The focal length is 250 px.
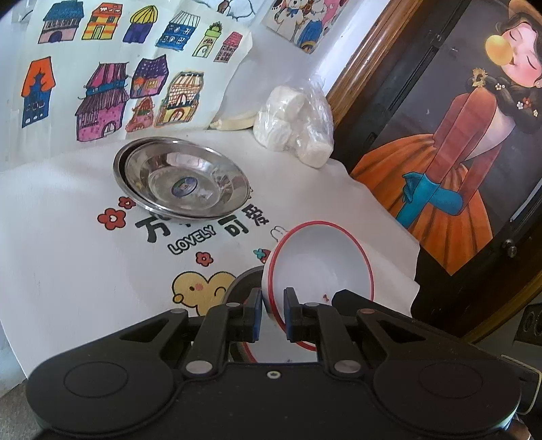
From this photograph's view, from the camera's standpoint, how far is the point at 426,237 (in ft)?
2.82

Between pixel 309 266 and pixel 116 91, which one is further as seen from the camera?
pixel 116 91

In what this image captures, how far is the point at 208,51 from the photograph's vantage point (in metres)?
0.32

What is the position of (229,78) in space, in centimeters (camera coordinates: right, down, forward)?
(-8.3, -29.1, 40.6)

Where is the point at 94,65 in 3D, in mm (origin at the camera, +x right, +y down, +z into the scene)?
(-210, -197, 190)

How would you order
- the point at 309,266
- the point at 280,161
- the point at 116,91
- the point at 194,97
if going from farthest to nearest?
the point at 280,161, the point at 194,97, the point at 116,91, the point at 309,266

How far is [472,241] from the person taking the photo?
2.496 ft

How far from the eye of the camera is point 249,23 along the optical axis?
0.32 metres

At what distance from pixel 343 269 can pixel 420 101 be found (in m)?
0.84

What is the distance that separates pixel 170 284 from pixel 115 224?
8.8 centimetres

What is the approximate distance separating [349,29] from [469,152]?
0.58 metres

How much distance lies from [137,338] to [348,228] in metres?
0.43

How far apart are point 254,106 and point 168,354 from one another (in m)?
0.57

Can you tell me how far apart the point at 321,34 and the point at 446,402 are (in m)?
0.71

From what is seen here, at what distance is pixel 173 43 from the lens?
258mm

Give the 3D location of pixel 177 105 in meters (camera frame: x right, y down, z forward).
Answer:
(-0.158, -0.211, 0.359)

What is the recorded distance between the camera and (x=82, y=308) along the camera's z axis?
153 mm

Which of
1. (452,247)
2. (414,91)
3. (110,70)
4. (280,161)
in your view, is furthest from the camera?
(452,247)

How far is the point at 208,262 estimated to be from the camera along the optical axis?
255 mm

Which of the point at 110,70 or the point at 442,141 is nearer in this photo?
the point at 110,70

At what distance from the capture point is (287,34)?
1.352 feet

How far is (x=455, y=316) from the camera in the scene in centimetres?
82.7

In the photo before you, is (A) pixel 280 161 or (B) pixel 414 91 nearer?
(A) pixel 280 161
